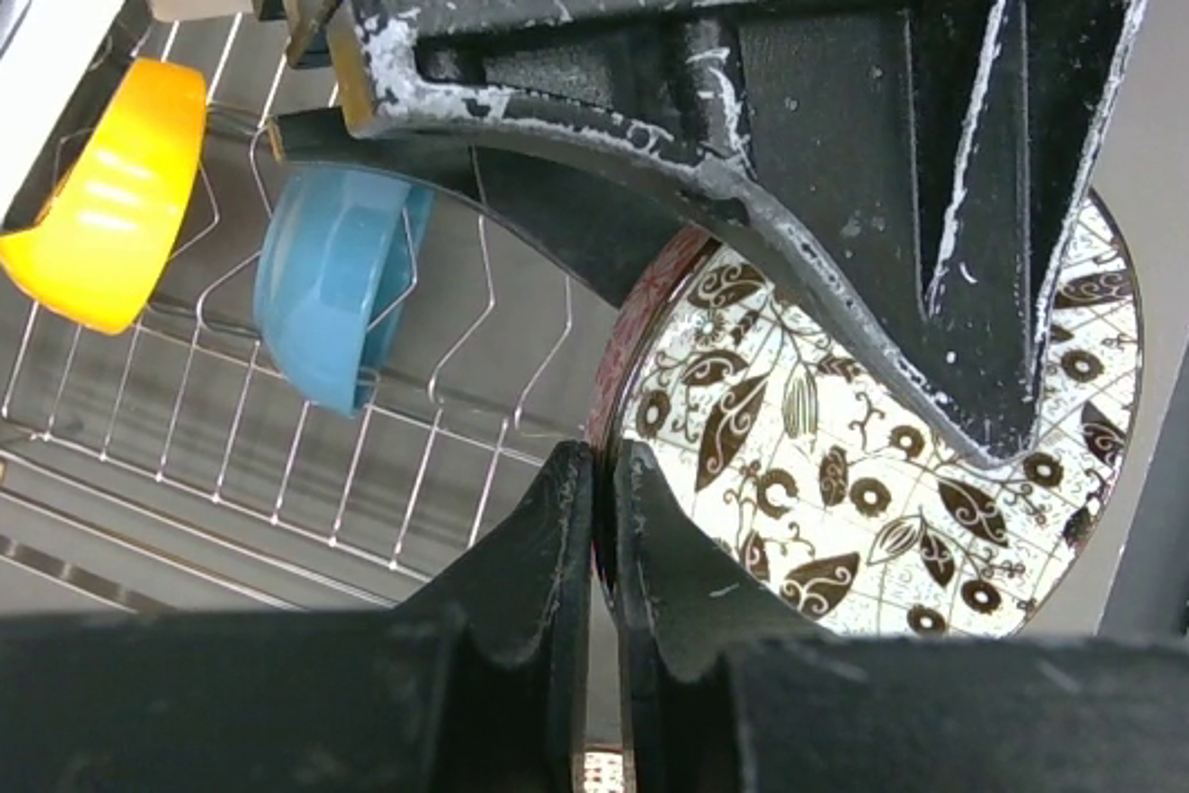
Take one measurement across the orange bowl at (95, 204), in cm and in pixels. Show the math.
Real size ≈ 9.9 cm
Edges: (40, 303), (207, 104)
Apparent size = √((207 - 40)² + (303 - 104)²) = 260 px
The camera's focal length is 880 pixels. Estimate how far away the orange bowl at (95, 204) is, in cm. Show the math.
Distance from the camera = focal length · real size / apparent size = 880 · 9.9 / 260 = 33.5 cm
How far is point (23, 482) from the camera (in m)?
0.434
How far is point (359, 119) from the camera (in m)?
0.089
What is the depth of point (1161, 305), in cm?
35.2
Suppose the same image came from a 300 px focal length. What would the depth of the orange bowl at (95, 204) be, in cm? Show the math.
Distance from the camera = focal length · real size / apparent size = 300 · 9.9 / 260 = 11.4 cm
